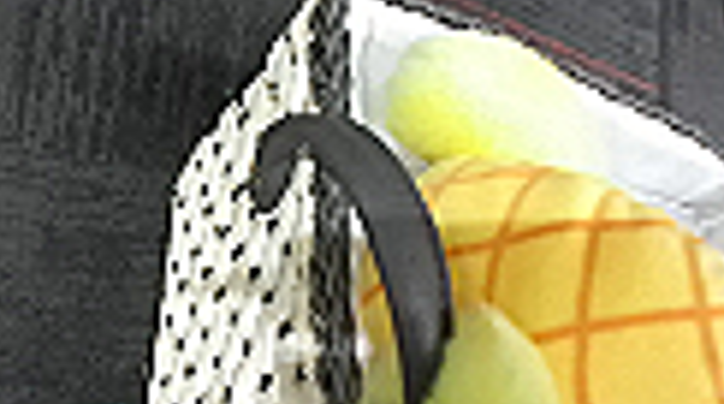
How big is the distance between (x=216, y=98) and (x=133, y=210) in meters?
0.12

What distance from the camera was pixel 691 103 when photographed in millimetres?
1017

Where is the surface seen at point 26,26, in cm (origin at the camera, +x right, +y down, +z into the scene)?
(-23.6, -12.3, 36.2)

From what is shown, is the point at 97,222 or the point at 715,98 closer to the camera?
the point at 97,222

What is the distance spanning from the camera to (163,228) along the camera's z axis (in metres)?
0.41

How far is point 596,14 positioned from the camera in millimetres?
813

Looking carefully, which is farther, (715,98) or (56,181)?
(715,98)

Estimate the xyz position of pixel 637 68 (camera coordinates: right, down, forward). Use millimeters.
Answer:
(448, -217, 897)

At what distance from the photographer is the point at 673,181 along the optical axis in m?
0.40

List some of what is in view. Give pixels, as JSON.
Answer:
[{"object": "basket", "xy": [228, 294]}, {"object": "yellow plush toy", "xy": [584, 311]}]

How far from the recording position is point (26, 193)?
35.7cm

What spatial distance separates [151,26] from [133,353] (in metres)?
0.26

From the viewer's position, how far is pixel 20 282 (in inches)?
13.86

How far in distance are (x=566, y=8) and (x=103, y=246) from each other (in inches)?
26.76

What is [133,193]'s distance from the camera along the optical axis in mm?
401

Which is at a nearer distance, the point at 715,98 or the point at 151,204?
the point at 151,204

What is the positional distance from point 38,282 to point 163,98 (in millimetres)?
166

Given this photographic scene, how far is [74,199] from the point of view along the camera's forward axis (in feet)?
1.23
